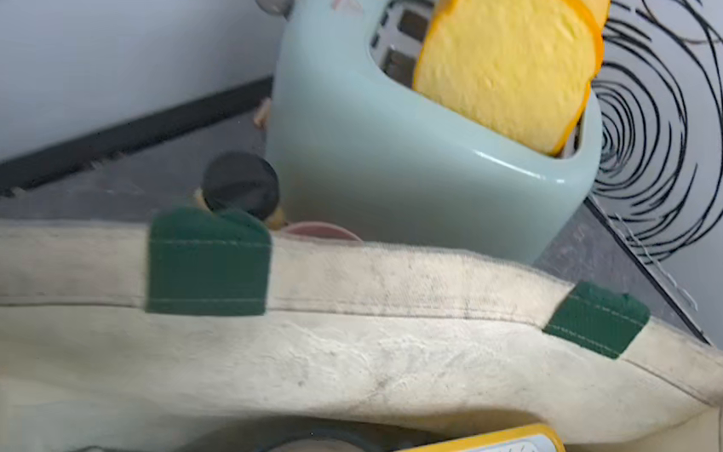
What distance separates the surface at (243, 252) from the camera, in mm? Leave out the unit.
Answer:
213
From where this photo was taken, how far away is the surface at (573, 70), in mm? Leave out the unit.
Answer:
341
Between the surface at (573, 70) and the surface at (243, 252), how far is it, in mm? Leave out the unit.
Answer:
234
